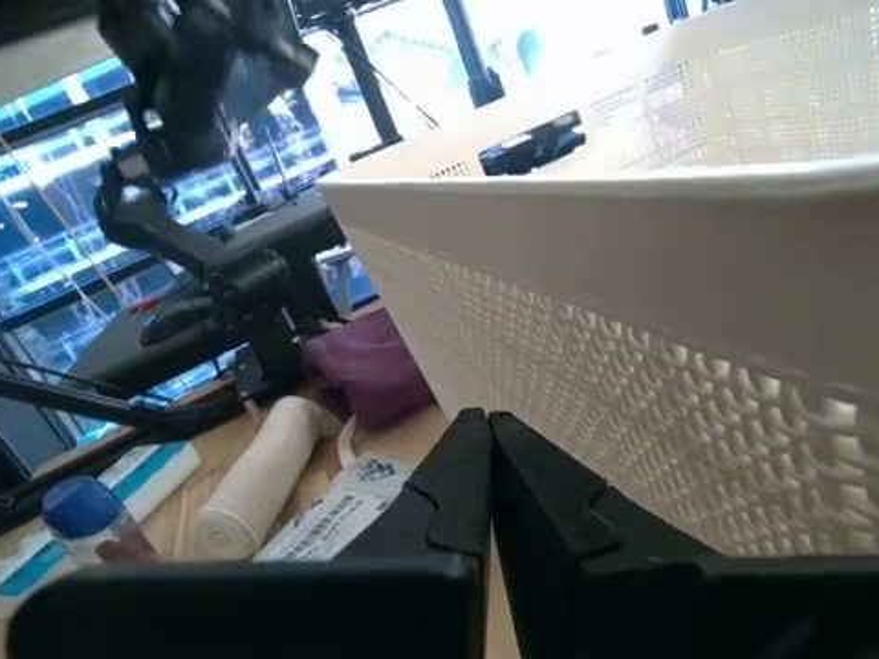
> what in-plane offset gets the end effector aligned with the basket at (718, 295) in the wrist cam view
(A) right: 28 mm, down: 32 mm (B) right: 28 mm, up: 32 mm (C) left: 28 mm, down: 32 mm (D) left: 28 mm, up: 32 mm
(B) right: 28 mm, up: 32 mm
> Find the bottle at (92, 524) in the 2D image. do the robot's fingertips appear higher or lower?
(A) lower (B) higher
(B) higher
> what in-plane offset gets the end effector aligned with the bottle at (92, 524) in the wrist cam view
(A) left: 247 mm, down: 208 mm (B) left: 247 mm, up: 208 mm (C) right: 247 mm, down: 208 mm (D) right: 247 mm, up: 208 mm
(A) left: 247 mm, down: 208 mm
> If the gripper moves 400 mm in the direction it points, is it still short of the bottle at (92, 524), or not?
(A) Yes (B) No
(B) No
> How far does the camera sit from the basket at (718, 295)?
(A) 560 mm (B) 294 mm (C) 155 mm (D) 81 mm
(D) 81 mm
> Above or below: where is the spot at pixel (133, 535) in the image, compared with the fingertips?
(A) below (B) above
(A) below
